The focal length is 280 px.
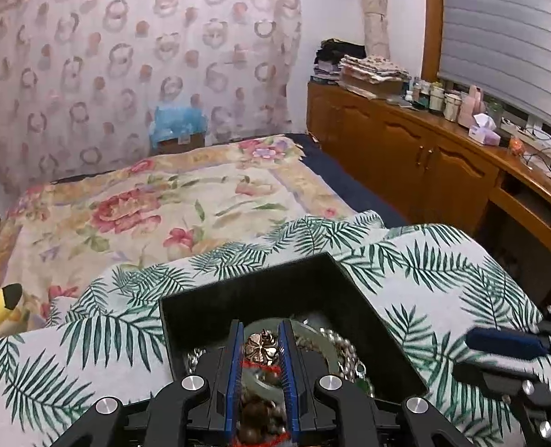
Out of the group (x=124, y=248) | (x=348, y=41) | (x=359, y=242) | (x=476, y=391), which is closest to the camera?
(x=476, y=391)

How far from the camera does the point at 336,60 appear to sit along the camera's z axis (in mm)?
1699

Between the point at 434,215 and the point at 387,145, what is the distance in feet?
1.523

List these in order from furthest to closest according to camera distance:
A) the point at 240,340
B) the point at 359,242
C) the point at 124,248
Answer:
the point at 124,248, the point at 359,242, the point at 240,340

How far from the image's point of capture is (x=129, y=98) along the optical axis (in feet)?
5.018

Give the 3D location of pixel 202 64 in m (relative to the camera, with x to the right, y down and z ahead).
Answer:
(-0.459, -1.072, 1.623)

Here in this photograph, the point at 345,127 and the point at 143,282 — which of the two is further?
the point at 345,127

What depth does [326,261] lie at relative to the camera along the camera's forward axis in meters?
0.208

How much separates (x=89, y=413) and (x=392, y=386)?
16.9 cm

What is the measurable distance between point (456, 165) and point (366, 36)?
120.6 cm

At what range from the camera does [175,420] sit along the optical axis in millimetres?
57

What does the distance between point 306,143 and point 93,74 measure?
1388 mm

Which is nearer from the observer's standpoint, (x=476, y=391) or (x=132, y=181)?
(x=476, y=391)

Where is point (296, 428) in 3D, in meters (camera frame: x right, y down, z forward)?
(0.006, 0.054, 0.061)

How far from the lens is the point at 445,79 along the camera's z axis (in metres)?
1.403

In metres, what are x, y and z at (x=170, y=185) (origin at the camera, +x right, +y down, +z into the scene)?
(-0.393, -0.153, 1.016)

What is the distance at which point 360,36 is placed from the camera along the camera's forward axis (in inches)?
69.40

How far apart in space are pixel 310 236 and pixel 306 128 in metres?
1.795

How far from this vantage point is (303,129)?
2.172 meters

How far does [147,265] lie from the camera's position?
659mm

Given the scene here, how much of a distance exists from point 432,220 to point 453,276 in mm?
1164

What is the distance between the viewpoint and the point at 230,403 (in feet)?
0.222
